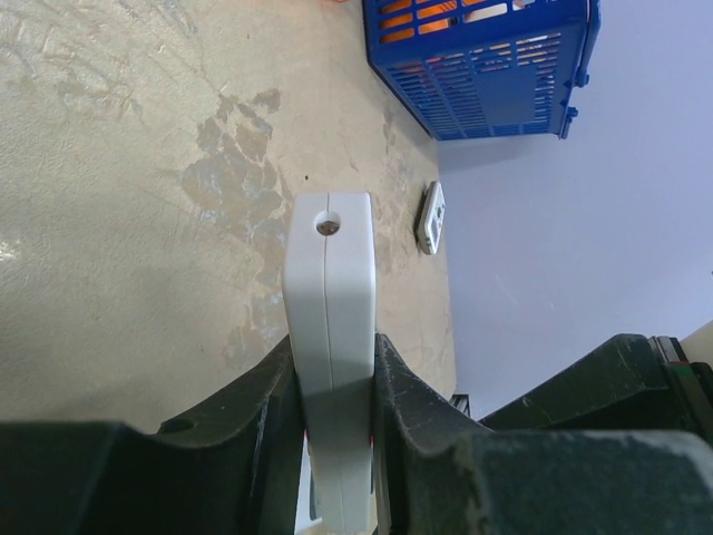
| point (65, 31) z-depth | 15 cm |
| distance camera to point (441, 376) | 66 cm |
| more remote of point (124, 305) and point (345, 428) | point (124, 305) |
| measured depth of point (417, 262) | 57 cm |
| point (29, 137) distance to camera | 13 cm |
